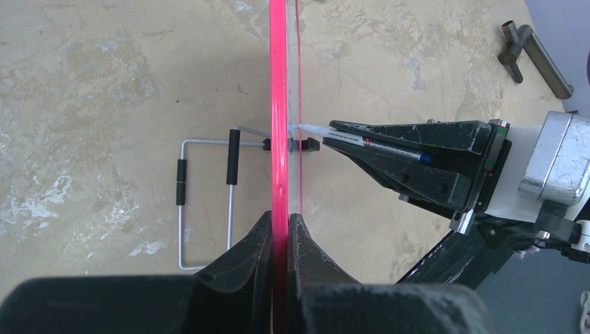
Measured from the camera, the closer of the point at column 107, row 193 and the point at column 479, row 145 is the point at column 479, row 145.
Of the point at column 397, row 58 and the point at column 158, row 245, the camera is farther from the point at column 397, row 58.
Of the point at column 147, row 95 and the point at column 276, row 156, the more remote from the camera is the point at column 147, row 95.
The distance between the lens and the point at column 40, row 136 is 29.9 cm.
A string stretched from the point at column 40, row 136 to the point at column 107, row 193 would measure 8.3 cm.
From the point at column 158, row 245 to the point at column 276, row 156 it is 28.9 cm.
